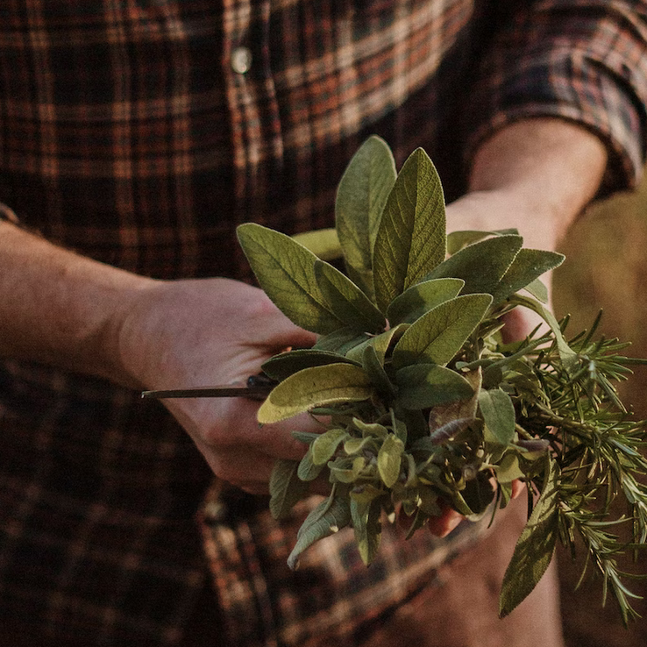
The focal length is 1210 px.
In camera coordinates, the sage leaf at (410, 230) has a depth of 605 mm.
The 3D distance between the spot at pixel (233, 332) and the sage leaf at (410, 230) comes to 142 mm.
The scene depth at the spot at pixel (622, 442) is 609 mm.
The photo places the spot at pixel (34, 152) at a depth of 867 mm.
